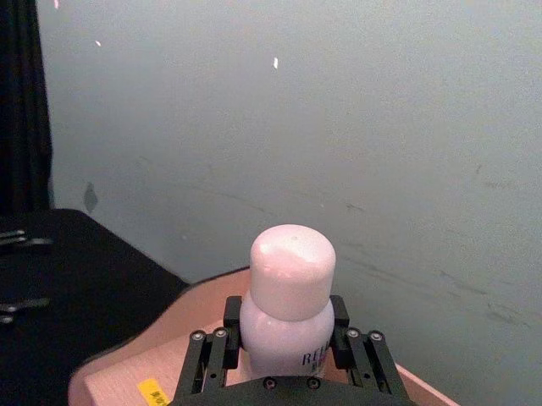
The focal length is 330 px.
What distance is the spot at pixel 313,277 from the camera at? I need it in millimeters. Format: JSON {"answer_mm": 119}
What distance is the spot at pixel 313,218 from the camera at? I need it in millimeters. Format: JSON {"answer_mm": 397}
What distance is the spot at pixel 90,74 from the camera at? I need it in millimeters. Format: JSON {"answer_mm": 677}
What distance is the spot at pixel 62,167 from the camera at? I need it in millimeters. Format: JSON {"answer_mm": 839}
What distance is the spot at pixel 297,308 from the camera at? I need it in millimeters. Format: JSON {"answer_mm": 124}
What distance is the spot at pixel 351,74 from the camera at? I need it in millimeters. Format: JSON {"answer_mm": 339}
